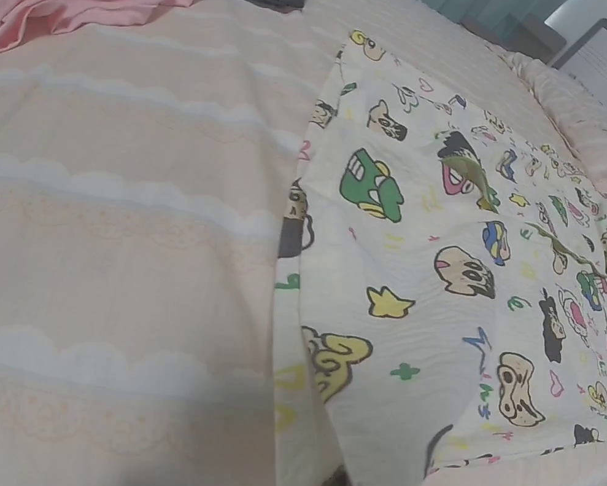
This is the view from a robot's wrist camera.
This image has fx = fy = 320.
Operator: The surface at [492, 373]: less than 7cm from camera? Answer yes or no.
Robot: no
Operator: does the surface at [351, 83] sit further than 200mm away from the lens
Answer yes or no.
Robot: yes
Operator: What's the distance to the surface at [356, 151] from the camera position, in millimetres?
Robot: about 190mm
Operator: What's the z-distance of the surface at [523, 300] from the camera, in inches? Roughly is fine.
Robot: about 8in
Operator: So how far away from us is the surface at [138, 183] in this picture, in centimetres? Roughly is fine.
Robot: about 15cm
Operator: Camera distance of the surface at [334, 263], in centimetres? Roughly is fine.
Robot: about 13cm
